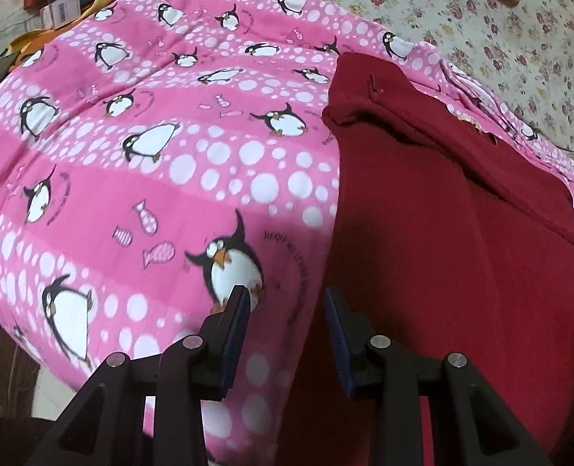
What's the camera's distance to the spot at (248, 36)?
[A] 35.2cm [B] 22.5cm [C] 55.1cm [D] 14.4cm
[A]
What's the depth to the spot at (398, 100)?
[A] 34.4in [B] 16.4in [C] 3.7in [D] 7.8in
[D]
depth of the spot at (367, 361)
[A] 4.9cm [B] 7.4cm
[B]
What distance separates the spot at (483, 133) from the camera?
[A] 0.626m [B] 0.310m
[B]
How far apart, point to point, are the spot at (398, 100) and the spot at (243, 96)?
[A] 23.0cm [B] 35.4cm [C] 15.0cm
[C]
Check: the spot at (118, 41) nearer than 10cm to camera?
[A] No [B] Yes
[A]
